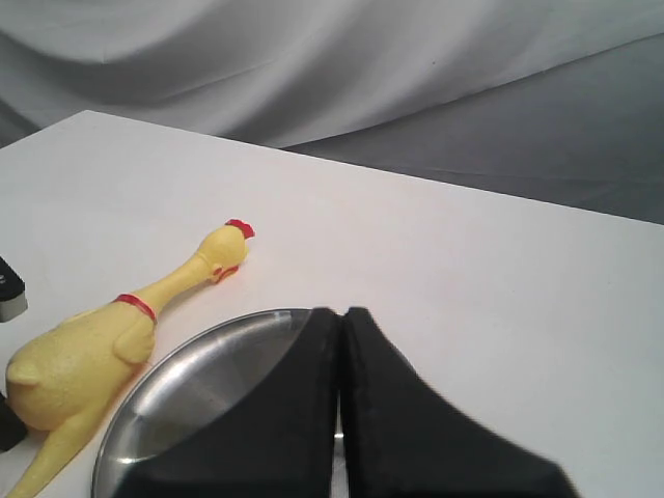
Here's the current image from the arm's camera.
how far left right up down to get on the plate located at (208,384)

left 11.0 cm, then down 22.2 cm

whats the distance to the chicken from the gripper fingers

36.3 cm

